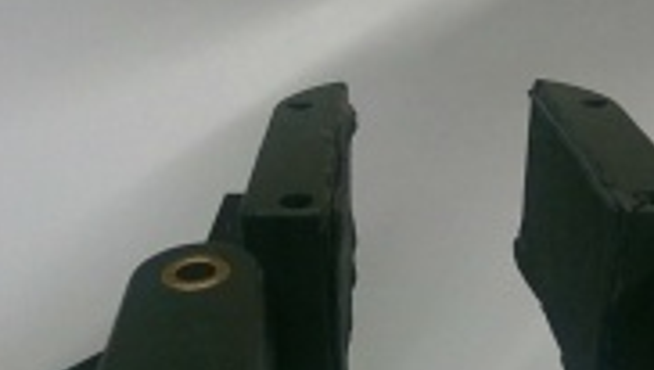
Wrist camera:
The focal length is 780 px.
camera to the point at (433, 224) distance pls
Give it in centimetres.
18.4cm
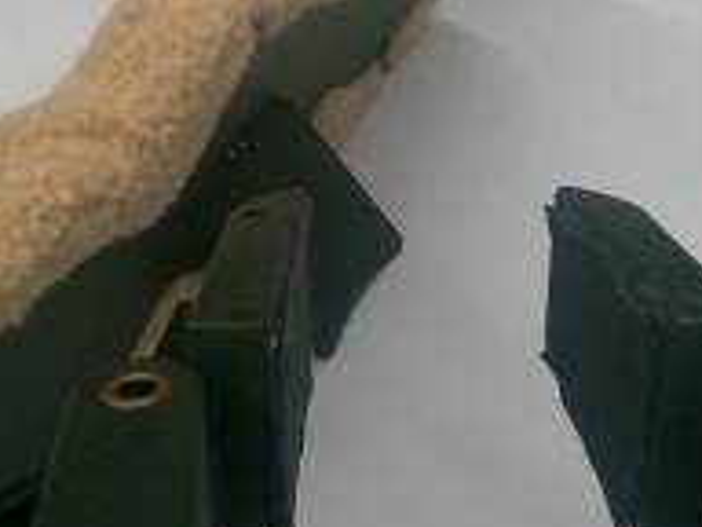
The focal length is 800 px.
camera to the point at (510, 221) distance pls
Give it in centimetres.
27.0cm
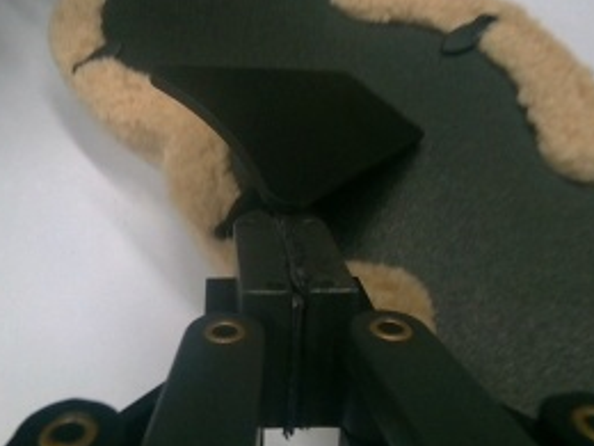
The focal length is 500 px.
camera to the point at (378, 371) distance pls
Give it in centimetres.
6.4cm
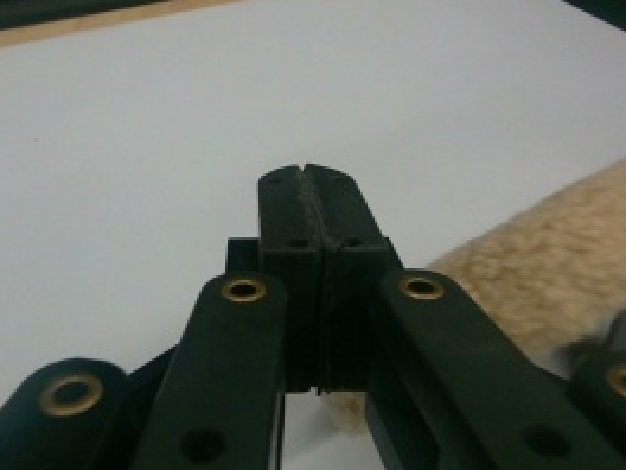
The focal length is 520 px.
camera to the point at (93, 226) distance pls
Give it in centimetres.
24.6cm
